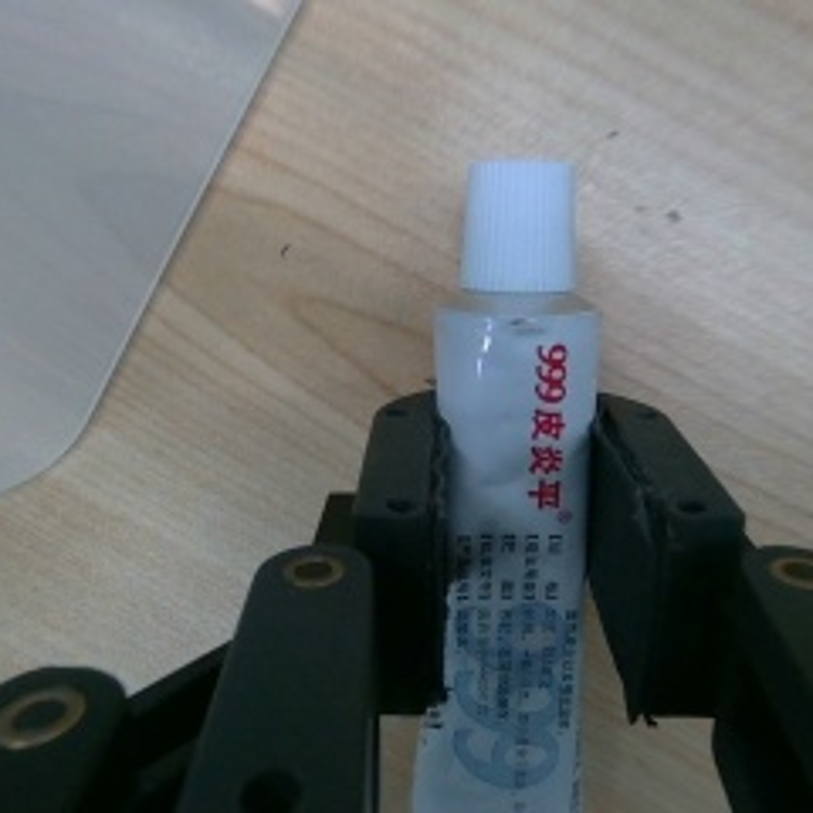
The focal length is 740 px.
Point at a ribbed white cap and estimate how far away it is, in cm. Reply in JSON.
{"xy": [519, 191], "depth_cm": 8.7}
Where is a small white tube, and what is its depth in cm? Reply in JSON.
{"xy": [516, 330], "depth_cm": 8.4}
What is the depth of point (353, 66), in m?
0.12
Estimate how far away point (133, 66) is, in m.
0.12
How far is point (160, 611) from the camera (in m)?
0.13
